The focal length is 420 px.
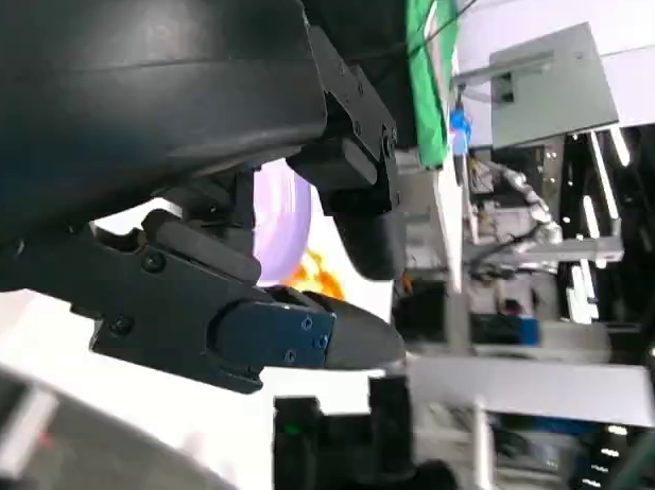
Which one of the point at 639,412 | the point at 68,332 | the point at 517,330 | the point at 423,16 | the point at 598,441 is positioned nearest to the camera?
the point at 68,332

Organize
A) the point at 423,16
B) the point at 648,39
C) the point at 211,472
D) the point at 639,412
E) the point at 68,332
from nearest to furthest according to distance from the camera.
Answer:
1. the point at 68,332
2. the point at 211,472
3. the point at 423,16
4. the point at 648,39
5. the point at 639,412

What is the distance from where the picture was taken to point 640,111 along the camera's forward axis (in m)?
2.229

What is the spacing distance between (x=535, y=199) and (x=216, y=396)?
7.605 ft

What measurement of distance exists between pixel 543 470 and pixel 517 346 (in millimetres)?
1254

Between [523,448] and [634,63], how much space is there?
3660mm

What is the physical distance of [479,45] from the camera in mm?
2208

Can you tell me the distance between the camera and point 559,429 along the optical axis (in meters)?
4.033

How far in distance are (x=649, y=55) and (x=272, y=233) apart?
248.7 centimetres

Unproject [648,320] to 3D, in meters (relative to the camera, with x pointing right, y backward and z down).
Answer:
(3.213, -4.089, 0.764)

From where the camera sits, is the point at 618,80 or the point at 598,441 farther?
the point at 598,441

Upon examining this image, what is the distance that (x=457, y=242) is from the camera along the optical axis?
1.561m

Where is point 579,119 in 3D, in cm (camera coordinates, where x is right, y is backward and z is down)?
(79.9, -130.7, -40.2)

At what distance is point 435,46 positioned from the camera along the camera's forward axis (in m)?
1.040

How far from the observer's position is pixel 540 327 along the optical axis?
15.167 ft

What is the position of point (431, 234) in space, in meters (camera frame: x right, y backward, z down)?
(0.369, -1.484, -0.036)

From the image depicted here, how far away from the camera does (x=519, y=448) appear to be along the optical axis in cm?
415.5

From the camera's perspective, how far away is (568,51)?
4.786ft

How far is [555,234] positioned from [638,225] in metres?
2.685

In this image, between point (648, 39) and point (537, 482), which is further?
point (537, 482)

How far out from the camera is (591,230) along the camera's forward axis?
4.355 metres

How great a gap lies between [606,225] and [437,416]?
9.198 ft

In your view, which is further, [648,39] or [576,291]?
[576,291]
